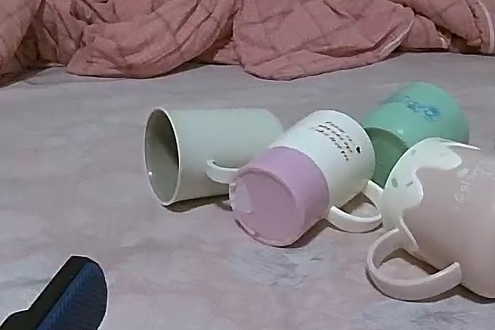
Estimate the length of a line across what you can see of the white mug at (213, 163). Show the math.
Real span ≈ 7.4 cm
Edge pixels: (213, 109), (213, 197)
Span in the image = 197 - 109 = 88 px
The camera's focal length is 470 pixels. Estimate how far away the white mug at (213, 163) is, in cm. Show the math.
Depth = focal length · real span / span in the image = 470 · 7.4 / 88 = 39.5 cm
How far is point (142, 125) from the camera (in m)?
0.607
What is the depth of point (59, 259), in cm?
28.5
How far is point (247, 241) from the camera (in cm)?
33.3
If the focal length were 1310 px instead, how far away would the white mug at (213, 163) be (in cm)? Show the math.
Depth = focal length · real span / span in the image = 1310 · 7.4 / 88 = 110.2 cm
